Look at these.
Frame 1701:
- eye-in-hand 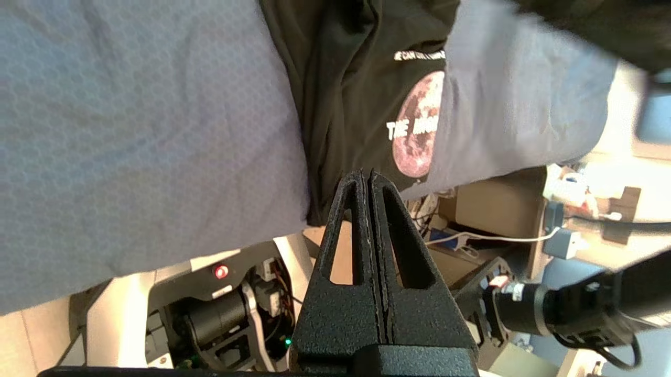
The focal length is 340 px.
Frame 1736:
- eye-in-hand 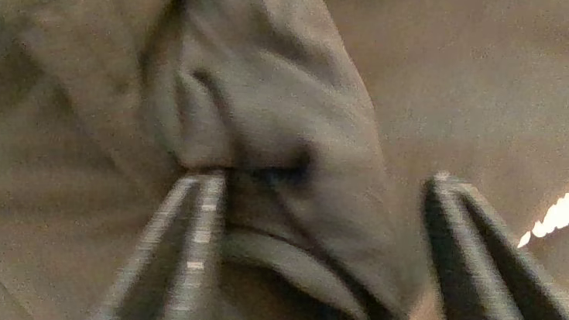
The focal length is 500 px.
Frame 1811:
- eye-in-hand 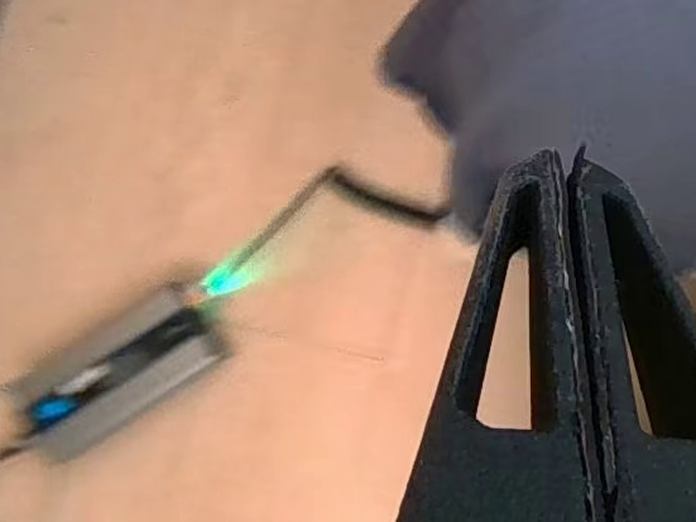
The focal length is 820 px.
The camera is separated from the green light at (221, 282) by 96.5cm.
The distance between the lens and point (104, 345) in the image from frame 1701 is 54.4cm.
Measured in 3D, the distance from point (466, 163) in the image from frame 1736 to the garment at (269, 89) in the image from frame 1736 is 5.5cm.
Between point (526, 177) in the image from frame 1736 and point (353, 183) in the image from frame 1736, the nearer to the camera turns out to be point (353, 183) in the image from frame 1736.
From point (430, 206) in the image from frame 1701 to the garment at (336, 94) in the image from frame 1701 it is 136.6cm.
